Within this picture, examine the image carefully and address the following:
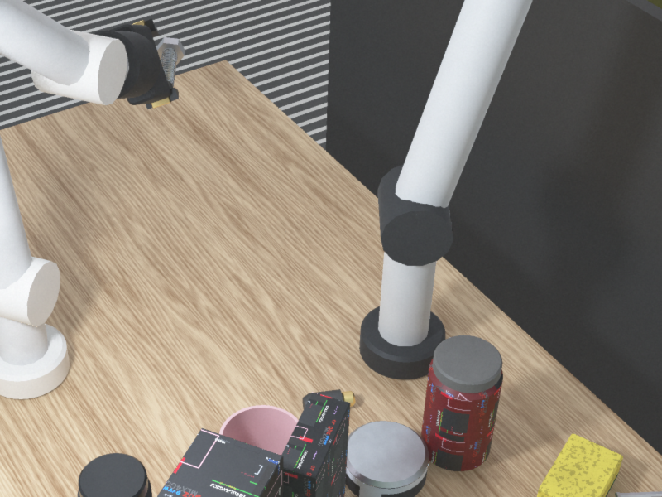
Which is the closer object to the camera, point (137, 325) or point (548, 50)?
point (137, 325)

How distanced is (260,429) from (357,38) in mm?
834

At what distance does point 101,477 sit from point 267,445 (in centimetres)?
21.7

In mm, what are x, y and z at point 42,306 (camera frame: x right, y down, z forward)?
(-291, 59, 1191)

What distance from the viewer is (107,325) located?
133.3cm

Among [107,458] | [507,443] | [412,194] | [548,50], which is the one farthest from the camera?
[548,50]

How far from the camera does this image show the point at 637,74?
1.331m

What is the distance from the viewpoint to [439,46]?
1.635 metres

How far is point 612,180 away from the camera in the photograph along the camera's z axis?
56.24 inches

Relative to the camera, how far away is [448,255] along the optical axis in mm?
1804

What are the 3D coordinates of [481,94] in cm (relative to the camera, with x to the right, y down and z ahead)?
(13.5, -13.9, 106.6)

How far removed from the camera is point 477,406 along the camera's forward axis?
112.0 centimetres

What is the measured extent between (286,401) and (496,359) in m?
0.247

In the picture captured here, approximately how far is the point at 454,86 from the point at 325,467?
0.357 meters

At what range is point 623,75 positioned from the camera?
4.431ft

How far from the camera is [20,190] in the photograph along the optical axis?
59.60 inches

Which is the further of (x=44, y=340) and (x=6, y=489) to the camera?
(x=44, y=340)
